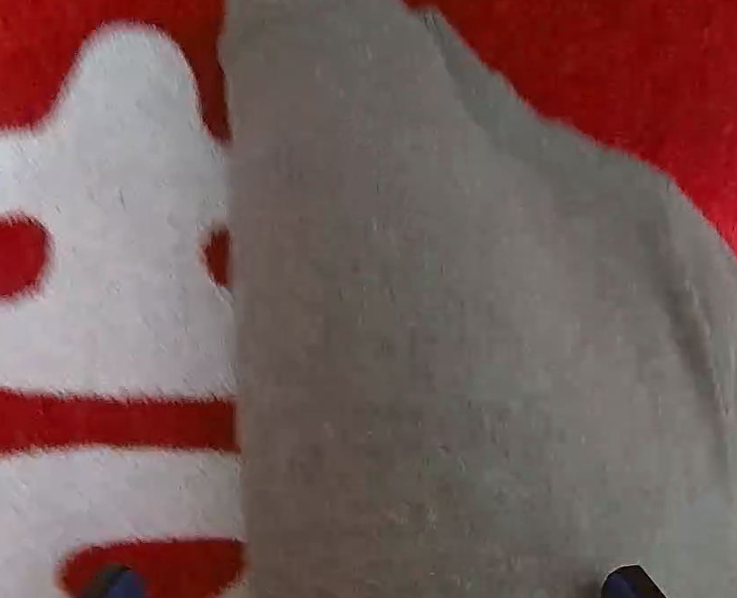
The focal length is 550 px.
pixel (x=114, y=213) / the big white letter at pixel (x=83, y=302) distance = 0.9 in
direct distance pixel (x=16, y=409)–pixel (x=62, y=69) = 3.4 in
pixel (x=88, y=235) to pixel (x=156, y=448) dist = 2.1 in
